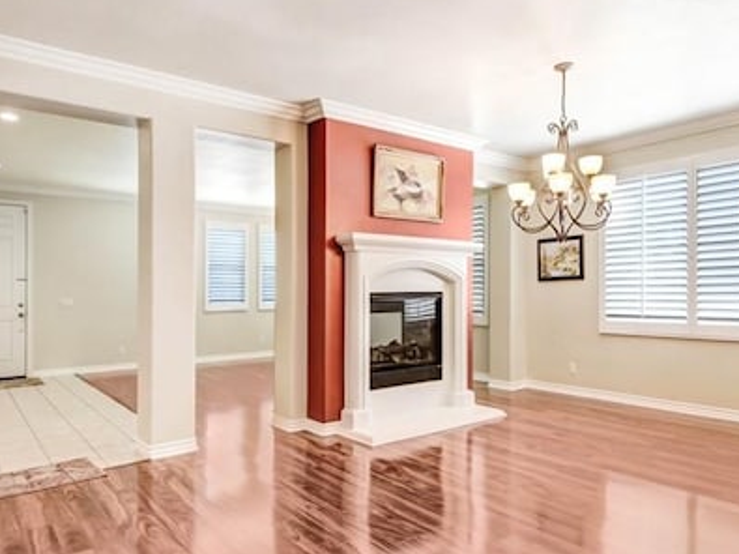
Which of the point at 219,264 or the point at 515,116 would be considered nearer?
the point at 515,116

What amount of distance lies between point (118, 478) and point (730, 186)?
5797 millimetres

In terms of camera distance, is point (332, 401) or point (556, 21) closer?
point (556, 21)

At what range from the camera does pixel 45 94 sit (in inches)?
148

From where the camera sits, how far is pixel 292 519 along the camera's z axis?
3.05 meters

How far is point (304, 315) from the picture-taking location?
5.08 m

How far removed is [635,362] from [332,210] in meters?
3.68

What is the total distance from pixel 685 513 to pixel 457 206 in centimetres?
362

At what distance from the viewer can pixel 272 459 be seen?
4134 mm

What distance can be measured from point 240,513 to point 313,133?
3.30 metres

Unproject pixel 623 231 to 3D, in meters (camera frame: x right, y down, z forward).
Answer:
(2.81, -0.50, 6.09)

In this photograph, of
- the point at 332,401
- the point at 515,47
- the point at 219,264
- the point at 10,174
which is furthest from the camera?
the point at 219,264

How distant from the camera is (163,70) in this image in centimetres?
414

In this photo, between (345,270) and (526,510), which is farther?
(345,270)

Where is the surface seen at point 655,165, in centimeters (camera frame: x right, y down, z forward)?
(302, -117, 583)

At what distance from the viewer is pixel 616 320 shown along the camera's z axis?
6.12 m

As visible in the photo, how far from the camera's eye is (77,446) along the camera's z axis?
450 centimetres

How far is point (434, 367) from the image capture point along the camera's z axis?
18.7 ft

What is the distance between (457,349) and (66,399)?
450 centimetres

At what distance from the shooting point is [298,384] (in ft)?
16.6

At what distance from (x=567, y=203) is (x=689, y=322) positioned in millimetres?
1836

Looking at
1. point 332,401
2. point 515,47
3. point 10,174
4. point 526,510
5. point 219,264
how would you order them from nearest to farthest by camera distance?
point 526,510 < point 515,47 < point 332,401 < point 10,174 < point 219,264

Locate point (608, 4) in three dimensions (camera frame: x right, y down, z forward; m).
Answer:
(1.37, -1.56, 3.18)
